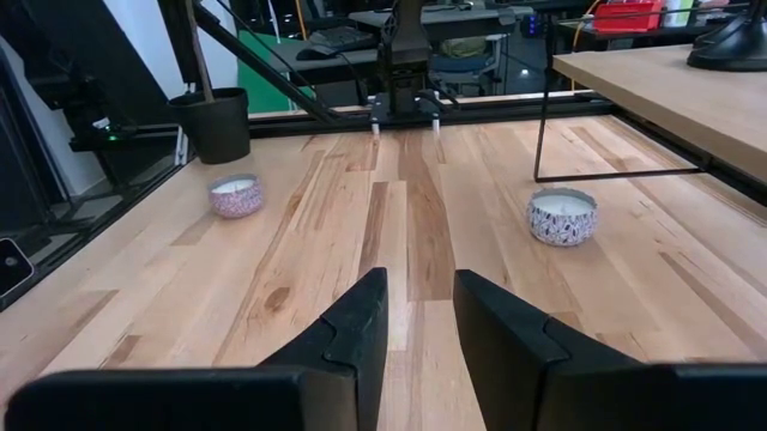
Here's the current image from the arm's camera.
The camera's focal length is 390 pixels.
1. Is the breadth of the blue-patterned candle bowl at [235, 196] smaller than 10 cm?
yes
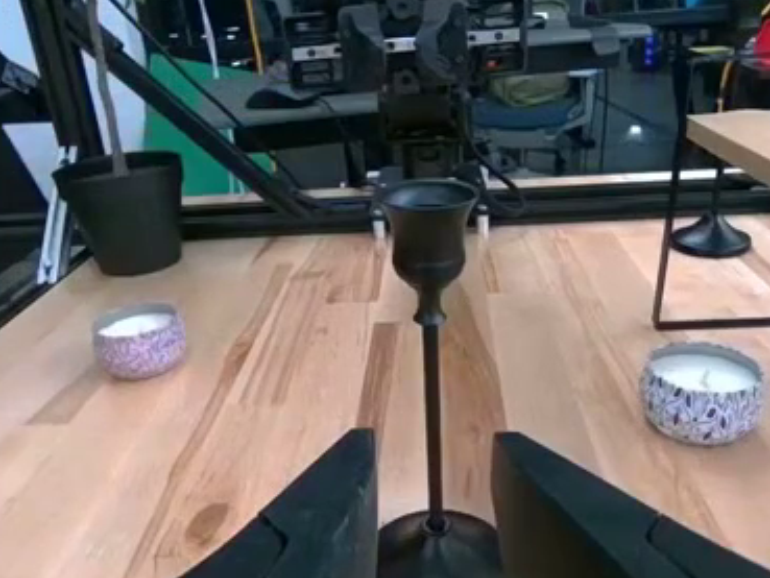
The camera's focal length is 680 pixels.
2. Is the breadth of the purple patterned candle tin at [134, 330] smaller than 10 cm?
yes
